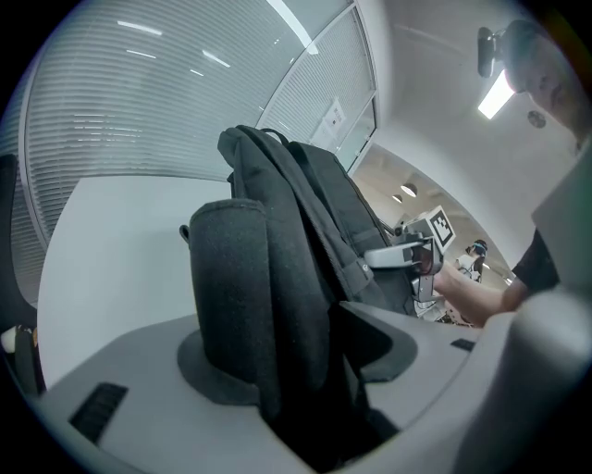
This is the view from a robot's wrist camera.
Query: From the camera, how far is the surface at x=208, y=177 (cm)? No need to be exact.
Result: Around 66 cm.
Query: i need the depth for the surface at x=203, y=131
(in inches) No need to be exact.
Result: About 19 in.
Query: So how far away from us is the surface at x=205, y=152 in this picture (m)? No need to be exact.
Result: 0.56 m.
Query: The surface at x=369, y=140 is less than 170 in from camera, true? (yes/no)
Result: Yes.
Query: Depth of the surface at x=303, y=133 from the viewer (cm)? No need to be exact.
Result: The depth is 94 cm.
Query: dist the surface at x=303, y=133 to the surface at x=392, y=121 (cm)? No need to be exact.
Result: Somewhere around 218 cm.
